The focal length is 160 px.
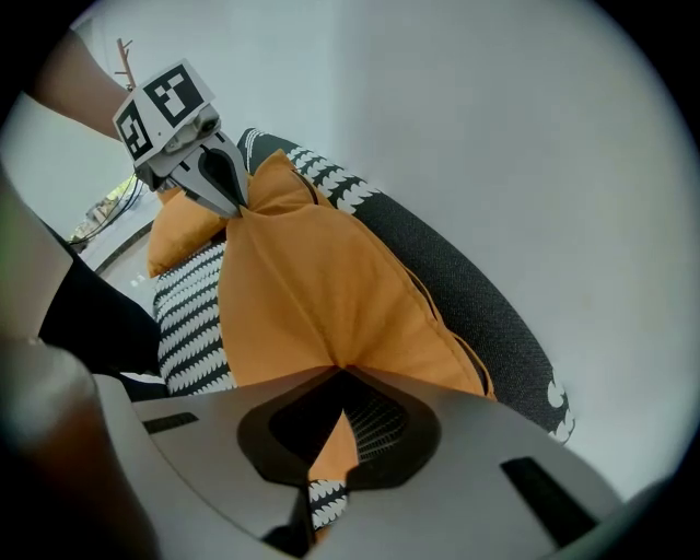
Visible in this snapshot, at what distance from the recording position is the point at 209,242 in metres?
0.446

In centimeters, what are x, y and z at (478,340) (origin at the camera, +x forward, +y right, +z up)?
(15.5, 14.7, -6.7)

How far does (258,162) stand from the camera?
48.2 centimetres

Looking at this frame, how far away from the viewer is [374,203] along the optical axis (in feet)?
0.748

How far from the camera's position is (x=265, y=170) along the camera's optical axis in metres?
0.225

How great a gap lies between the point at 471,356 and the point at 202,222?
702 mm

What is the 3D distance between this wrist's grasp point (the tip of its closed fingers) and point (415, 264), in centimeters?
14.6

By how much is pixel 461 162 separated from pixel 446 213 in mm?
62

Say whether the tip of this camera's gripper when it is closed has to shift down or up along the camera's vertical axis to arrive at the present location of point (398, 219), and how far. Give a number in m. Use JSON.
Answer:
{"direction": "up", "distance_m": 0.139}

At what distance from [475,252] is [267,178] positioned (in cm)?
31.2

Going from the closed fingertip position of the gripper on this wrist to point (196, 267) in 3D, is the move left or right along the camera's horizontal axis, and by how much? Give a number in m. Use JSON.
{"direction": "left", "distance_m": 0.452}

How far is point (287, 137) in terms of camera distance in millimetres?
375

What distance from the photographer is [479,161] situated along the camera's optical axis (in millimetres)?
116

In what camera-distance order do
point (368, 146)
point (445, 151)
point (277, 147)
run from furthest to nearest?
point (277, 147)
point (368, 146)
point (445, 151)

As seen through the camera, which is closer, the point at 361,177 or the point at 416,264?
the point at 416,264

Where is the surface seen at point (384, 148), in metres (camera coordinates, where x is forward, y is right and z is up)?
(0.194, 0.050, 0.190)

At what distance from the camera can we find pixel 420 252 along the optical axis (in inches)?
7.69

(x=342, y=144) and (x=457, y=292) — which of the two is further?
(x=342, y=144)

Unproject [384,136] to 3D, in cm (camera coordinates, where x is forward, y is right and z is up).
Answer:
(18.2, 4.9, 20.2)

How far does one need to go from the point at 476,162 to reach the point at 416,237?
111mm

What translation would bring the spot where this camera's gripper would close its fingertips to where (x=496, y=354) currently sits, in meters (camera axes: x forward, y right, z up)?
(0.037, 0.175, -0.031)

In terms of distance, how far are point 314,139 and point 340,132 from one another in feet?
0.330

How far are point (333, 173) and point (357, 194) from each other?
80 mm

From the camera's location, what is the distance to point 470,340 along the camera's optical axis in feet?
0.518

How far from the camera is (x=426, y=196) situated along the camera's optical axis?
18.8 cm

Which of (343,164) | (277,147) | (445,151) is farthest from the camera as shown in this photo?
(277,147)

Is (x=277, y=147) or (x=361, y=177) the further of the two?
(x=277, y=147)
